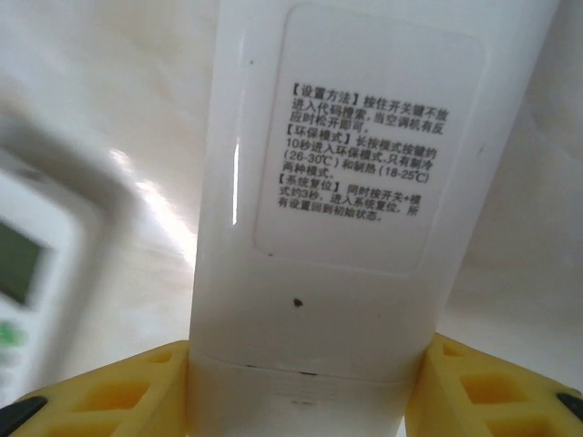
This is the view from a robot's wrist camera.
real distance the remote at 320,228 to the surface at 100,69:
3.6 inches.
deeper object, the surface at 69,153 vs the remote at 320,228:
The surface at 69,153.
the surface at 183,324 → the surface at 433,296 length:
3.5 inches.
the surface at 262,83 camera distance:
2.2 inches.
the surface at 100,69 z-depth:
4.2 inches.
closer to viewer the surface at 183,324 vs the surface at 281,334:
The surface at 281,334.
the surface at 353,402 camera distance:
3.0 inches.
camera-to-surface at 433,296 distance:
2.7 inches.
